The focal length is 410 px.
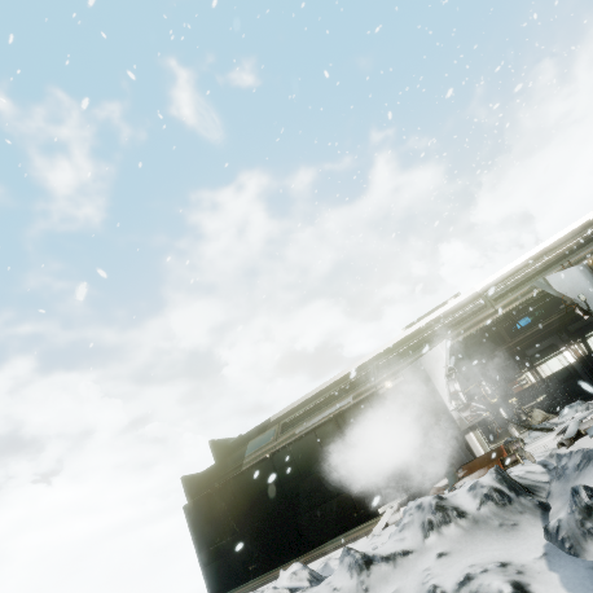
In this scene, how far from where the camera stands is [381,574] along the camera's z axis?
512 cm

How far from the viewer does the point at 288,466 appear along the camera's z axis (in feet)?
36.6

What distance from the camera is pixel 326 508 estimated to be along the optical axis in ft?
33.8

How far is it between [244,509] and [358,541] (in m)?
4.16

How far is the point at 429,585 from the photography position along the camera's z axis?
4.33m

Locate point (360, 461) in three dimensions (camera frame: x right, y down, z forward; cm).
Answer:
(164, 424, 1014)

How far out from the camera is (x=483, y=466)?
8.12 metres

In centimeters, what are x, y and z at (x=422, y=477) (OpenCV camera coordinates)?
(306, 441, 952)

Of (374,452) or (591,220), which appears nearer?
(374,452)

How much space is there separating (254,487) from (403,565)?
7.23 metres

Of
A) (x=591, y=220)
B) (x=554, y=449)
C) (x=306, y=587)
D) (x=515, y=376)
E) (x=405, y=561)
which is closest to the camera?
(x=405, y=561)

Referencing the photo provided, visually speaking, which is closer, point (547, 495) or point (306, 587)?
point (547, 495)

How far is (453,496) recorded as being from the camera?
18.8ft

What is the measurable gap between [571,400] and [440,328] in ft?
22.3

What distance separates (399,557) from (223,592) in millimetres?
8490

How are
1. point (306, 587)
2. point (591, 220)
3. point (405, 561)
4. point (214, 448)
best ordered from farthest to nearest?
1. point (214, 448)
2. point (591, 220)
3. point (306, 587)
4. point (405, 561)

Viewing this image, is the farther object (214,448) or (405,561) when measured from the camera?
(214,448)

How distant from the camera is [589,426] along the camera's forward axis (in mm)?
6686

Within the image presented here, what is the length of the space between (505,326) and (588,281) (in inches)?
280

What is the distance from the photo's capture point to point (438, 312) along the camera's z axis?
13130mm

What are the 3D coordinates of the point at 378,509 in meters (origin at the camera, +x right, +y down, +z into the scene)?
(1.90, 4.93, 9.06)

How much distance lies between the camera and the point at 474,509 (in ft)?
17.3

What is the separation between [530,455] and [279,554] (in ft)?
23.5
